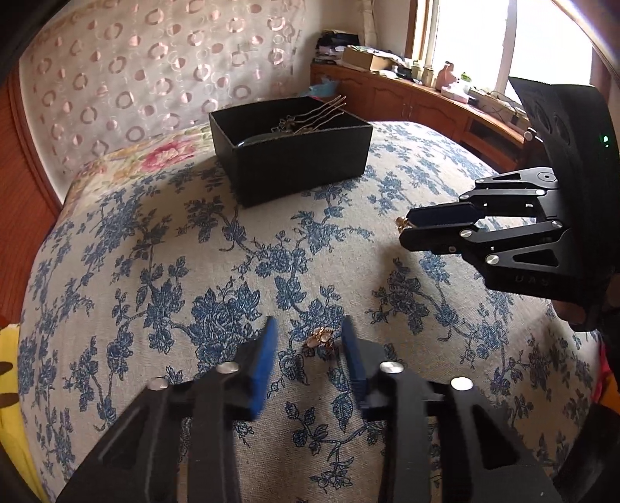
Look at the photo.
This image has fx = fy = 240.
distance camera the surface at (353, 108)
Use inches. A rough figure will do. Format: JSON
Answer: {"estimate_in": 60}
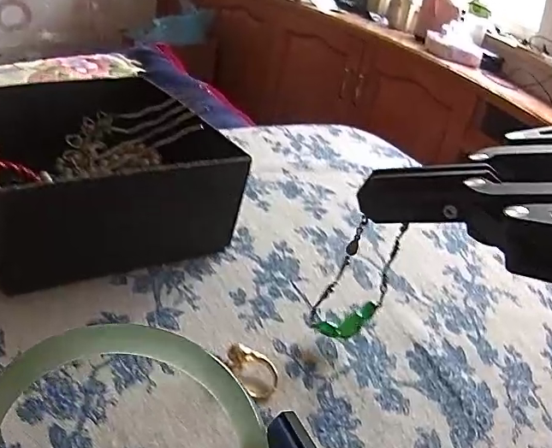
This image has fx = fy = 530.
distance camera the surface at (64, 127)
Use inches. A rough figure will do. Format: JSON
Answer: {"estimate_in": 12}
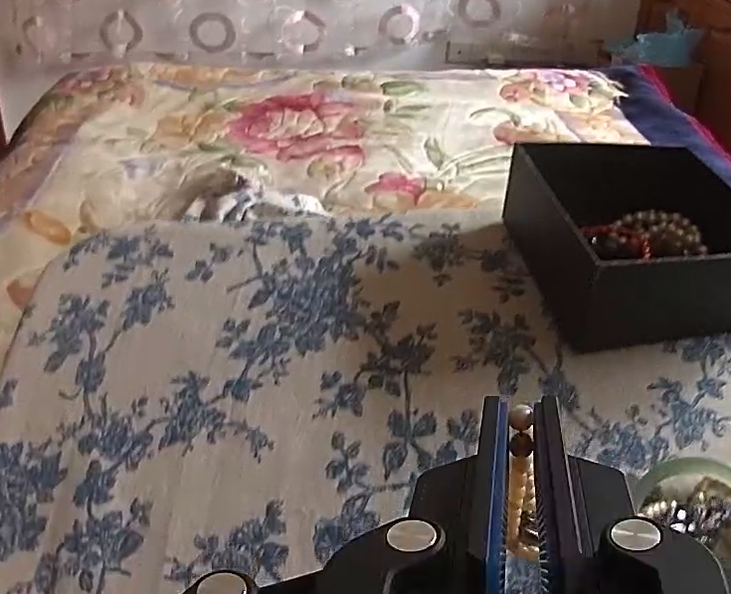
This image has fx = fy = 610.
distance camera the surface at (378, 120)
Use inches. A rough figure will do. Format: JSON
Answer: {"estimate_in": 47}
